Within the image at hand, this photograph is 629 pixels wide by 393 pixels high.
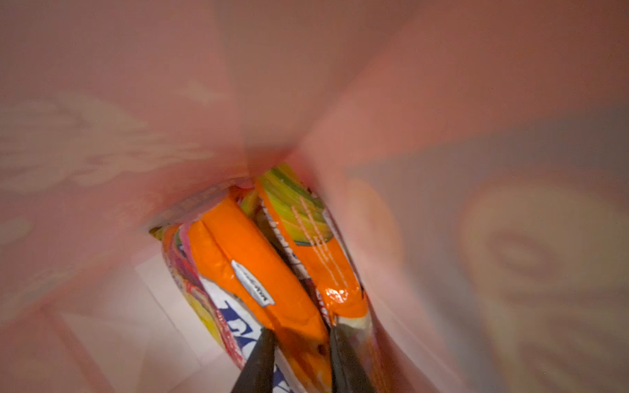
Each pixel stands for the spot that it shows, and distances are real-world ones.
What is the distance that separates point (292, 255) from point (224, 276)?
0.099 feet

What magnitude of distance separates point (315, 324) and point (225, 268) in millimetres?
43

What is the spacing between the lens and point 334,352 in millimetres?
78

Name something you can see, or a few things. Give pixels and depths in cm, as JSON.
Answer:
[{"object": "pink-yellow packet", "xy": [204, 310], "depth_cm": 10.3}, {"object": "orange packet", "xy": [247, 267], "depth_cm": 9.4}]

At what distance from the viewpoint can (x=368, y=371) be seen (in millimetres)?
105

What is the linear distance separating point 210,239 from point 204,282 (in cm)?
1.7

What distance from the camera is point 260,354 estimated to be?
75 millimetres

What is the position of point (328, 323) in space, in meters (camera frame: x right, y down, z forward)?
(0.006, 0.053, 0.102)

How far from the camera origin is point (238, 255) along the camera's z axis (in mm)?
95

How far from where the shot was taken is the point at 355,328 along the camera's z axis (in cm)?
10.7

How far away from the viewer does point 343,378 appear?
0.217 ft

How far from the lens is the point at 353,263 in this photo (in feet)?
0.393

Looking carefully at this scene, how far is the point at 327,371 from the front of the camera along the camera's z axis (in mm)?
89

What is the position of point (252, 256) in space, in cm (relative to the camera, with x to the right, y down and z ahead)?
(-2.6, 2.4, 9.6)
